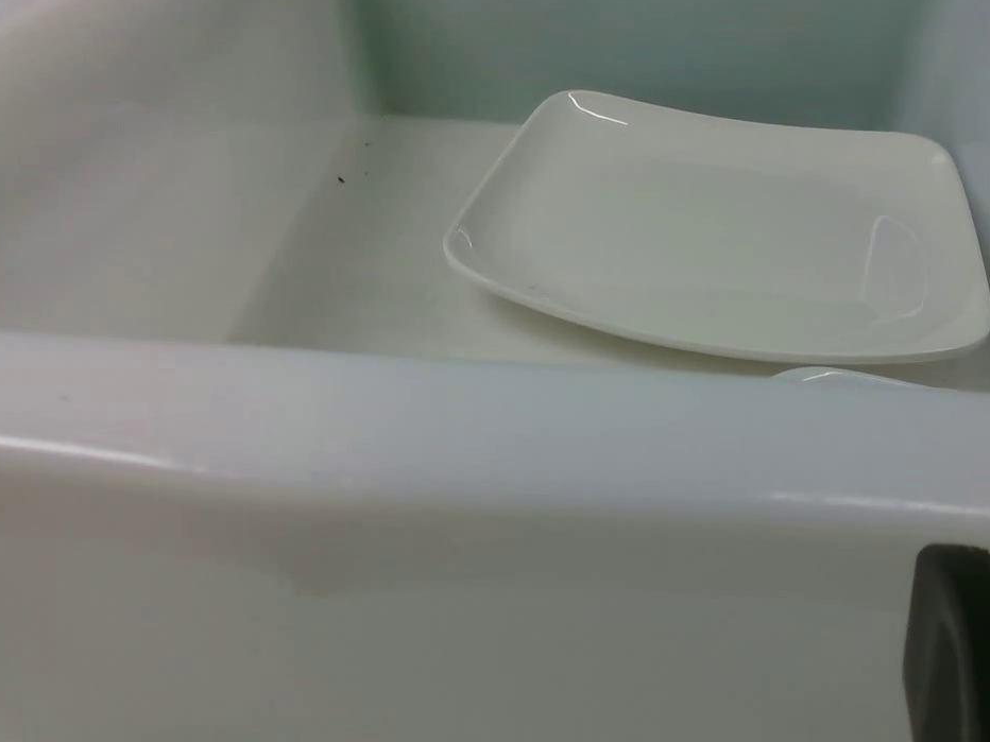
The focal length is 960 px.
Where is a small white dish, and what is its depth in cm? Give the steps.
Pixel: (737, 239)
Opposite edges: (472, 199), (983, 267)
Size in pixels = √((983 − 472)² + (267 − 199)²) = 516 px
Actual size ≈ 24.6 cm
Depth = focal length × actual size / size in pixels = 960 × 24.6 / 516 = 45.8 cm
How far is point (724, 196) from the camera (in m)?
0.51
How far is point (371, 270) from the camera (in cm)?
44.2
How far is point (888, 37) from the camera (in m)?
0.56
